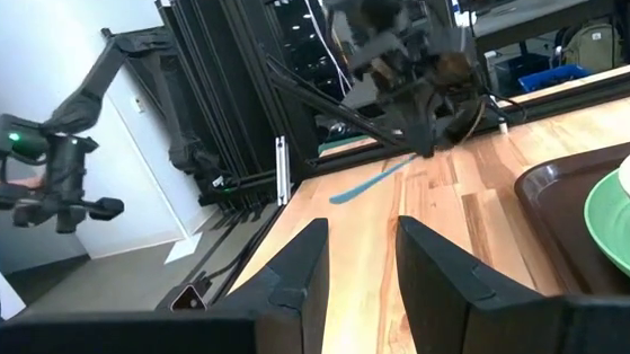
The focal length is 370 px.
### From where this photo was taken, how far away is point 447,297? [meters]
0.067

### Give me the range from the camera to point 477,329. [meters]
0.057

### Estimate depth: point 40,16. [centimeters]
240.8

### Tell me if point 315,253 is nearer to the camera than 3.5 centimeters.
No

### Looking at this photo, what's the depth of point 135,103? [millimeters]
2787

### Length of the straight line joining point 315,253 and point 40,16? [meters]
3.144

